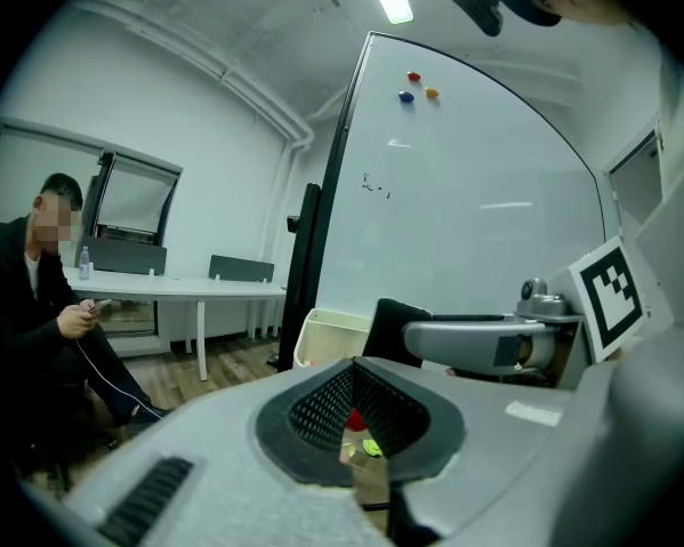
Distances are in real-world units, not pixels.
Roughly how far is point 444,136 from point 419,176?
11.3 centimetres

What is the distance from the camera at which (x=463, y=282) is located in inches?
9.06

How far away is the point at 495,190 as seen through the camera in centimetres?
23.1

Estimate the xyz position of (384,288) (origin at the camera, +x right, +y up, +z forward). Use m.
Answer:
(0.058, -0.020, 0.231)

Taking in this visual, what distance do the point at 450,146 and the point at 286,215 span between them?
2325 mm

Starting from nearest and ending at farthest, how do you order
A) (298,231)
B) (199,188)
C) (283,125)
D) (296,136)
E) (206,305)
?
(298,231)
(199,188)
(206,305)
(283,125)
(296,136)

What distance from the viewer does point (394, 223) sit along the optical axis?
0.757 ft

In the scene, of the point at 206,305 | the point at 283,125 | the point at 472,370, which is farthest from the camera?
the point at 283,125

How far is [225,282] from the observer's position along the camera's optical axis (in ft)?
5.101

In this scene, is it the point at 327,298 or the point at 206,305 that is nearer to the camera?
the point at 327,298

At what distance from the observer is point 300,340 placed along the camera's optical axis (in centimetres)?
15.1

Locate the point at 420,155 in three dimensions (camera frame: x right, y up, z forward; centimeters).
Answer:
(12.4, 18.9, 23.0)

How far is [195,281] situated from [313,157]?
2.132 metres

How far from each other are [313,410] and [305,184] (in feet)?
8.273

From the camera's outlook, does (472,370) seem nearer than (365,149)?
Yes

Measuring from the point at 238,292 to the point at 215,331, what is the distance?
860mm

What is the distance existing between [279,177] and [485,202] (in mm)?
2447

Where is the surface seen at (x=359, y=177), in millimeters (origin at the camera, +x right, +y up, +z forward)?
(24, 139, 231)

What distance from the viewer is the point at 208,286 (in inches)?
49.68

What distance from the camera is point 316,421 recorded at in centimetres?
6.5

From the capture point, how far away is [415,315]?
142 millimetres

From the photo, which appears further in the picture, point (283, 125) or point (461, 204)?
point (283, 125)

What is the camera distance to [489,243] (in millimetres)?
231
